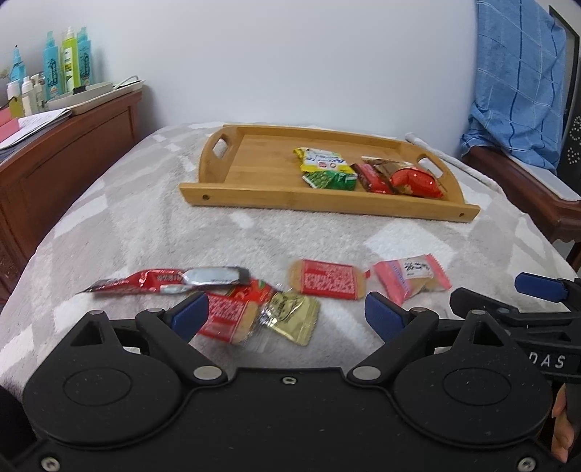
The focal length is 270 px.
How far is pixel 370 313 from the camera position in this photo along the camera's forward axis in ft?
0.425

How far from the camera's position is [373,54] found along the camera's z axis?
1.909 feet

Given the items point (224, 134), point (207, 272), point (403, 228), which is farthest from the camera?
point (224, 134)

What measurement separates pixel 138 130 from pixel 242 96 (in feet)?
0.937

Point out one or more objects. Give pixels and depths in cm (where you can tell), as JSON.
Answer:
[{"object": "yellow-and-white snack bag", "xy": [321, 160], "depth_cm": 36.9}, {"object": "grey-and-white patterned blanket", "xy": [145, 232], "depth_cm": 26.1}, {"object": "pink-edged clear cookie packet", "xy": [412, 281]}, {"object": "small gold foil sachet", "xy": [291, 316], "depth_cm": 19.7}, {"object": "green snack bag", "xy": [332, 180], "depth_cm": 30.6}, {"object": "dark red wrapped bar", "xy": [372, 178], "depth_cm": 33.1}]

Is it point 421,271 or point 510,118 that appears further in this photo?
point 510,118

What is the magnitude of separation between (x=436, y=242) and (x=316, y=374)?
276mm

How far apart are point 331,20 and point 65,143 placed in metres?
0.648

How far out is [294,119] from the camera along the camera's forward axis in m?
0.694

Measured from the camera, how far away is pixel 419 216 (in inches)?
12.07

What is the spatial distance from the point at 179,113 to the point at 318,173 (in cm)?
53.9

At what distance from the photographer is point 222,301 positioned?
7.62 inches

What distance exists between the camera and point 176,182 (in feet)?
1.114

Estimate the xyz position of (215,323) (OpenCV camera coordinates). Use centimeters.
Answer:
(-5.2, 6.7, 17.9)

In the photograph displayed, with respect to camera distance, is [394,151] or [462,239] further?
[394,151]

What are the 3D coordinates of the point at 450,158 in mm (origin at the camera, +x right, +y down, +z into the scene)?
(385, -168, 550)

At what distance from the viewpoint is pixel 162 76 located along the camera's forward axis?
0.591 meters

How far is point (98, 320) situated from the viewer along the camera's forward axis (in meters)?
0.077
